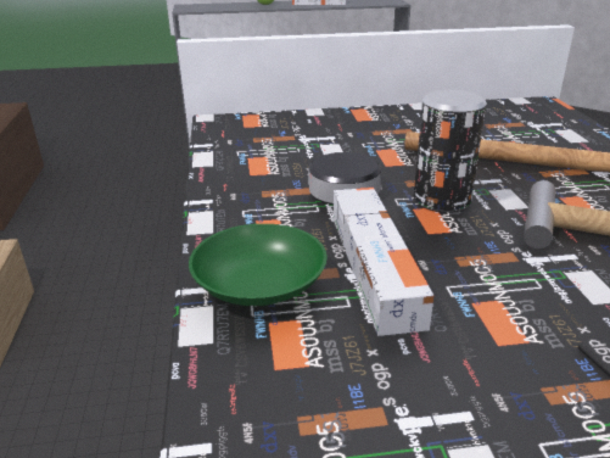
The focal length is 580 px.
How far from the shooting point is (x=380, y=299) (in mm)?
448

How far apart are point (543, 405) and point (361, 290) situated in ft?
0.589

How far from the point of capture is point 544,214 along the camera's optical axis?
58.3cm

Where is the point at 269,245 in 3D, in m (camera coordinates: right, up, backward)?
(-0.034, -0.016, -0.567)

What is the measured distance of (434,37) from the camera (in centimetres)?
93.4

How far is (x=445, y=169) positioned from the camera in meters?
0.616

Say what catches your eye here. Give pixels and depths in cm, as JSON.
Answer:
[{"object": "box", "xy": [381, 263], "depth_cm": 49.1}, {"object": "bowl", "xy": [257, 263], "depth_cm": 55.4}]

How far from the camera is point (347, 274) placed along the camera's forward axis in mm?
543

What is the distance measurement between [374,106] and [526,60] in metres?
0.268

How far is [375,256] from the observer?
501 millimetres

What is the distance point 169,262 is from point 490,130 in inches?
60.71

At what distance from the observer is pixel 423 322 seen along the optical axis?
0.464 meters

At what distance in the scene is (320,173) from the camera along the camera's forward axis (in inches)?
25.88

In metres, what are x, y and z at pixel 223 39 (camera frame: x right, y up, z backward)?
(-0.125, 0.292, -0.902)

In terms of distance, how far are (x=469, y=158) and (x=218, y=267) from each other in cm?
28.8
